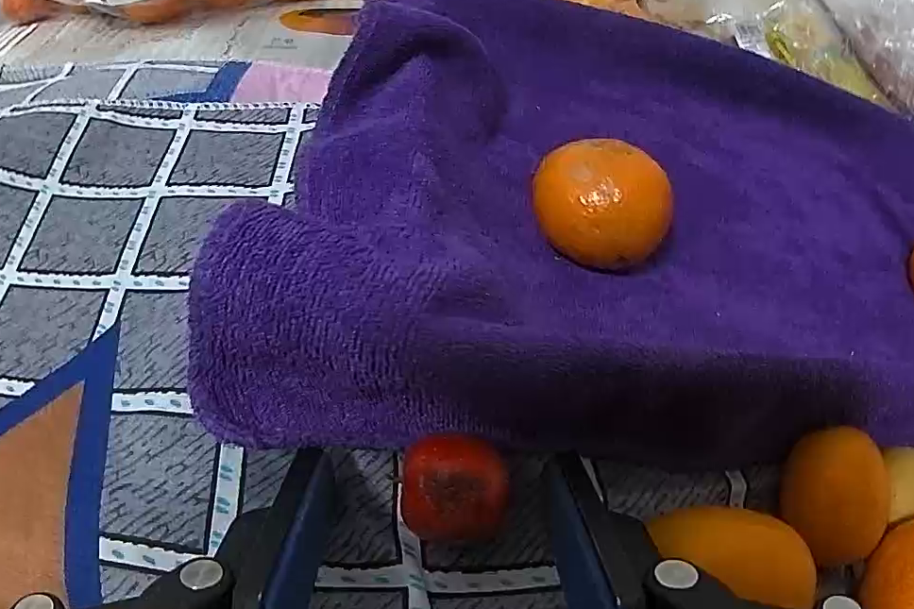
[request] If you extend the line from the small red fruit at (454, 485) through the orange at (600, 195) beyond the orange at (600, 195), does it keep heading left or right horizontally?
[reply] right
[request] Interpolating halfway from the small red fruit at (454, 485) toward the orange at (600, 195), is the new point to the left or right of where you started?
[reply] right
